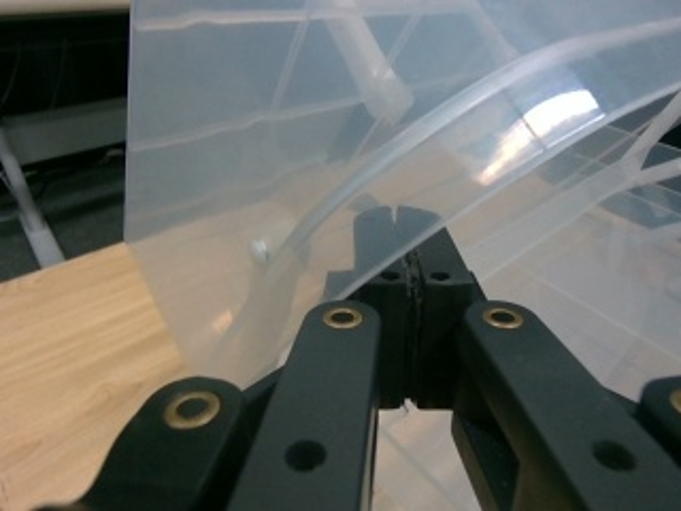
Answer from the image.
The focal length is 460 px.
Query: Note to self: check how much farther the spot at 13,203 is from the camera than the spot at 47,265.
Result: 0.29 metres
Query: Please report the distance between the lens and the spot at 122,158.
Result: 2.06 metres
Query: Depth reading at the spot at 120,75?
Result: 1.87 metres
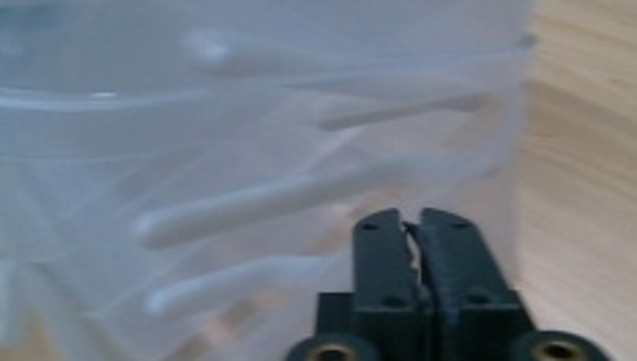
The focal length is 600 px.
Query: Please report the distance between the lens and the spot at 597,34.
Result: 0.40 metres
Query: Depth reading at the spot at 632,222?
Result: 0.28 metres
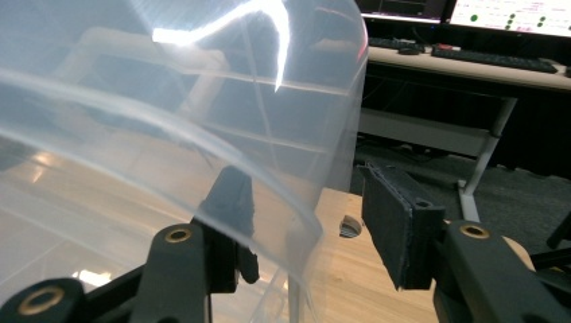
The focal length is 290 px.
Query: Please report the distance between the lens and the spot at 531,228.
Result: 1.46 metres
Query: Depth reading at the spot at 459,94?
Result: 1.75 metres
